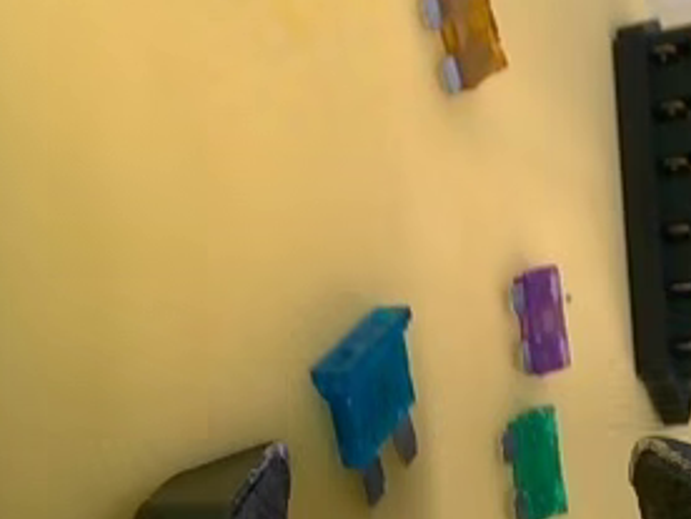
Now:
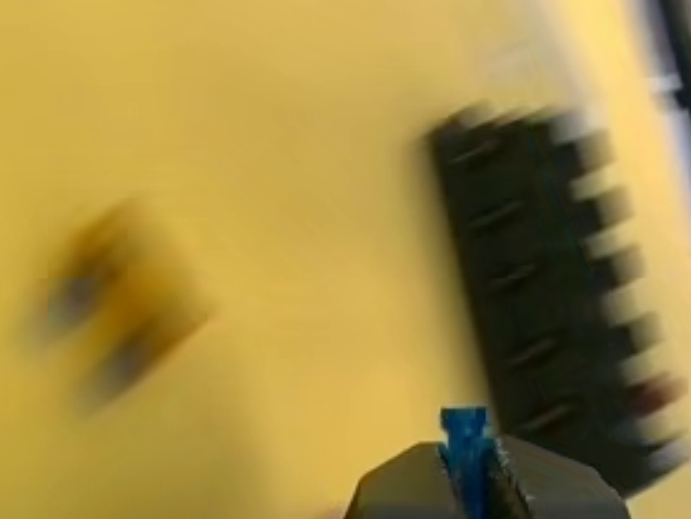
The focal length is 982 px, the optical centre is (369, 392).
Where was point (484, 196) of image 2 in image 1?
[661, 95]
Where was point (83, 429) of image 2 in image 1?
[425, 116]
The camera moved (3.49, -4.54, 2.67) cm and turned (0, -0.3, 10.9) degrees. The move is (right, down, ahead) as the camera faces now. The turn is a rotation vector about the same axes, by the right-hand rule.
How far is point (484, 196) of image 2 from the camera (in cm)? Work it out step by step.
Same point in image 1: (661, 95)
Lens distortion: small
Without the rotation = (661, 95) rotated by (0, 0.3, -10.9) degrees = (605, 44)
Shift in y = 44 - 196 = -152 px
Pixels from centre = 44 - 392 = -348 px
Depth = (focal length * move down - pixels from centre * move ahead) / shift = (982 * (-4.54) - (-348) * 2.67) / (-152) = (-4458.28 - (-929.16)) / (-152) = -3529.12 / (-152) = 23.2 cm
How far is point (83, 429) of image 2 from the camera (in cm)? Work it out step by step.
Same point in image 1: (425, 116)
Lens distortion: small
Without the rotation = (425, 116) rotated by (0, 0.3, -10.9) degrees = (377, 110)
Shift in y = 110 - 429 = -319 px
Pixels from centre = 110 - 392 = -282 px
Depth = (focal length * move down - pixels from centre * move ahead) / shift = (982 * (-4.54) - (-282) * 2.67) / (-319) = (-4458.28 - (-752.94)) / (-319) = -3705.34 / (-319) = 11.6 cm
